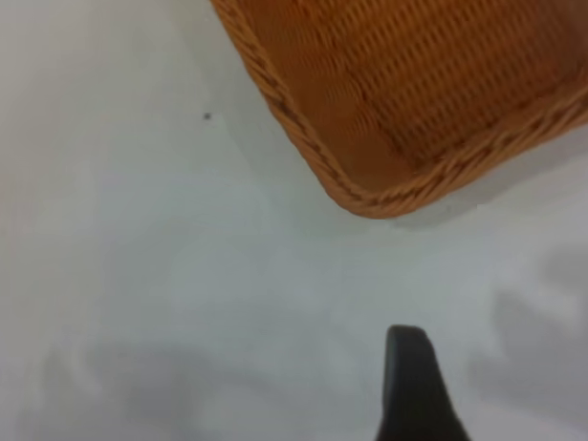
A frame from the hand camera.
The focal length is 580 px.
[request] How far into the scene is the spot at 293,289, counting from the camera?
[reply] About 39.5 cm
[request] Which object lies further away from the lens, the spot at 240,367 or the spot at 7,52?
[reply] The spot at 7,52
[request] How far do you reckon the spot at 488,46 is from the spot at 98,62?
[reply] About 29.7 cm
